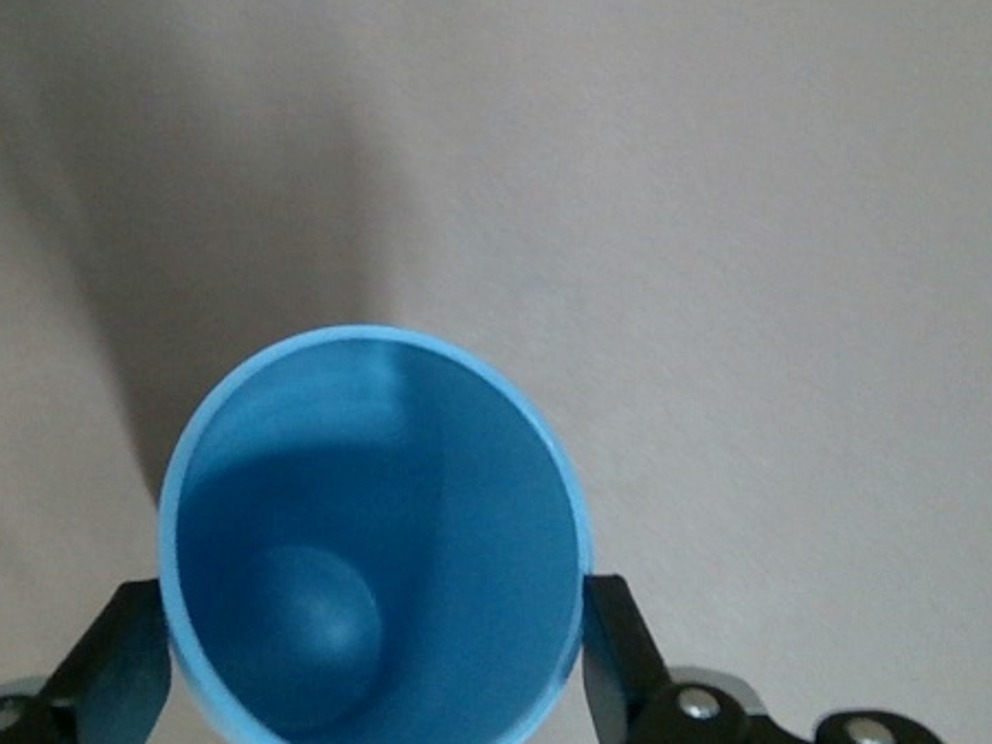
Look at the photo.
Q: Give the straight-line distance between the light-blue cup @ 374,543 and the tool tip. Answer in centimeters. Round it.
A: About 4 centimeters
